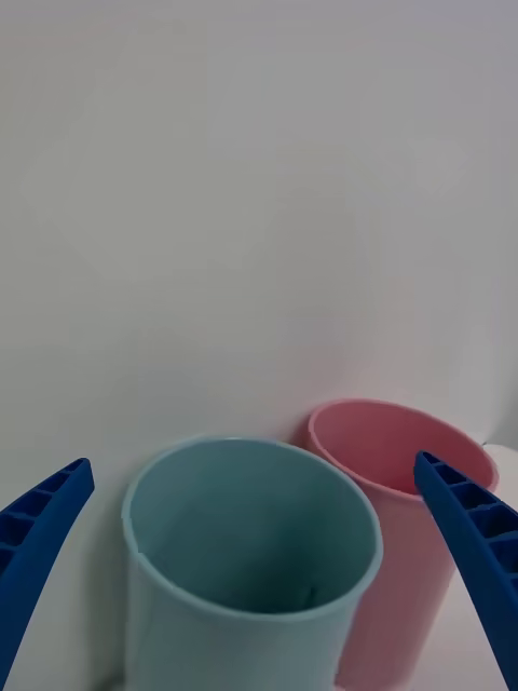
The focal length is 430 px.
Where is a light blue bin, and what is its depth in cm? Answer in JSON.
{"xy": [255, 540], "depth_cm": 36.5}
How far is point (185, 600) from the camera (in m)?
0.207
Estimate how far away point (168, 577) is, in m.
0.338
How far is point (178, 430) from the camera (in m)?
0.321
